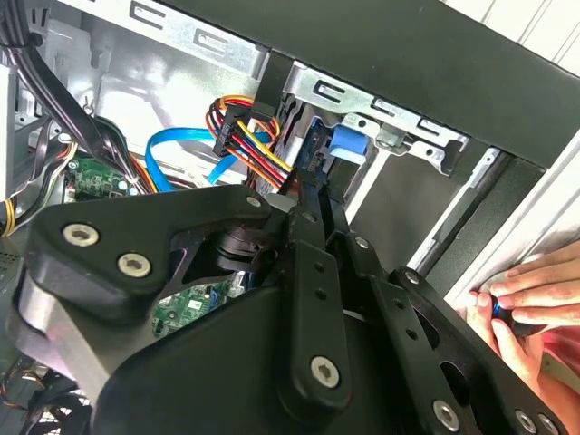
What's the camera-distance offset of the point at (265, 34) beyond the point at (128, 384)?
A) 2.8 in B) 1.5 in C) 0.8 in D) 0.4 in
A) 2.8 in
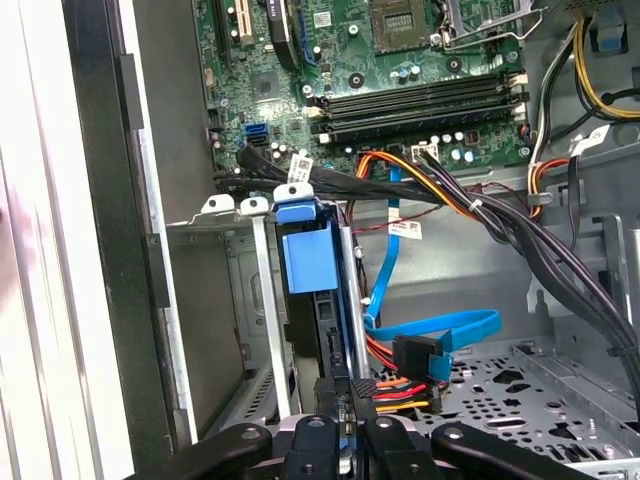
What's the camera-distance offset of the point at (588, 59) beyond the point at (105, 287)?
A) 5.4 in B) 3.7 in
A) 5.4 in
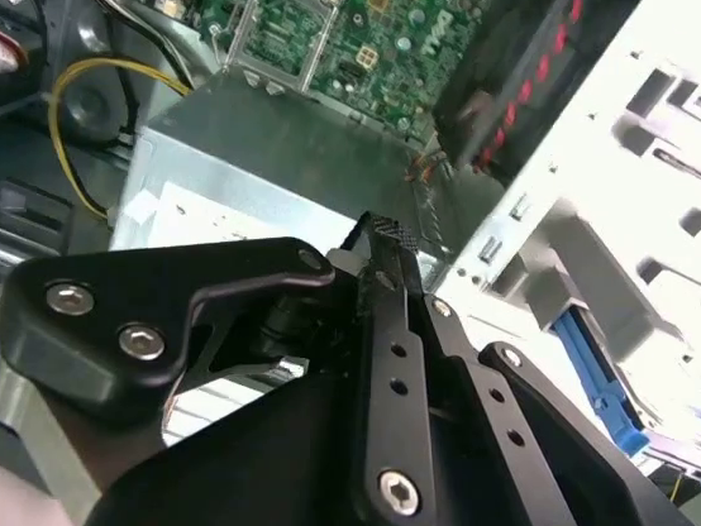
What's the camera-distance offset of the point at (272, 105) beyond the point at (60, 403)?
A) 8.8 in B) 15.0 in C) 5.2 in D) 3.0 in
A) 8.8 in
